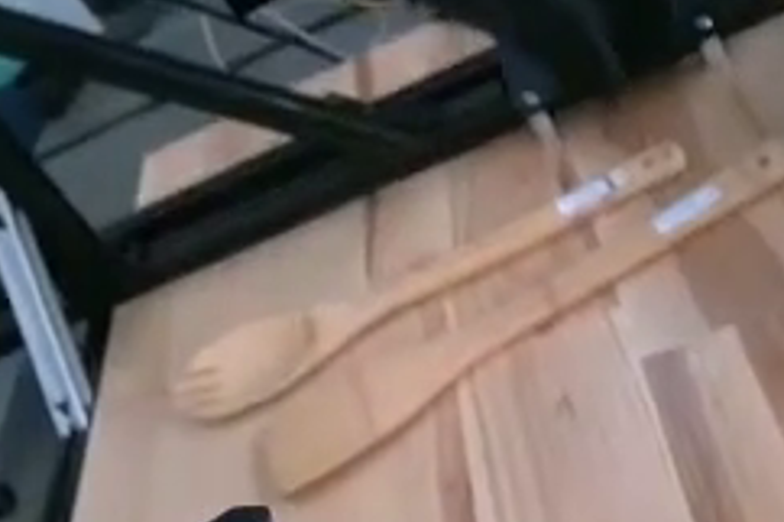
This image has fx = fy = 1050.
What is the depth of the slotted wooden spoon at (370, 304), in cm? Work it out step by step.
Physical size ~ 30.8 cm
Edges: (173, 403), (680, 149)
Size in the image = sqrt((680 - 173)**2 + (403 - 149)**2) = 567 px
Depth = focal length * physical size / size in the image = 1050 * 30.8 / 567 = 57.0 cm
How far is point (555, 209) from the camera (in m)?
0.562
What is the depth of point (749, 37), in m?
0.599
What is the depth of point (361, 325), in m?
0.561
